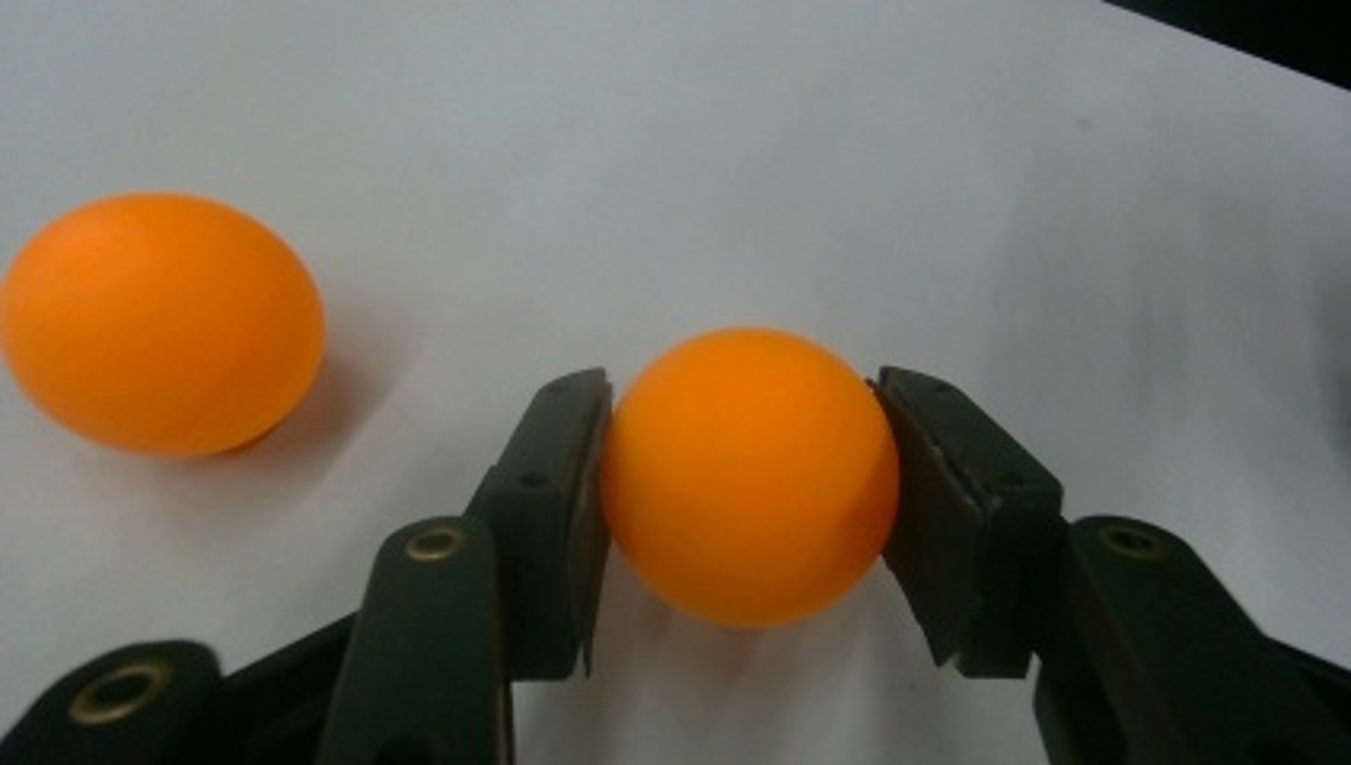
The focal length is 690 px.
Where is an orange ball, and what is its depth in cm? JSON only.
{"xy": [160, 310], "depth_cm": 9.1}
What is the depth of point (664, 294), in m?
0.150
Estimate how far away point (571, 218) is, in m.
0.159
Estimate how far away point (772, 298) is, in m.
0.155
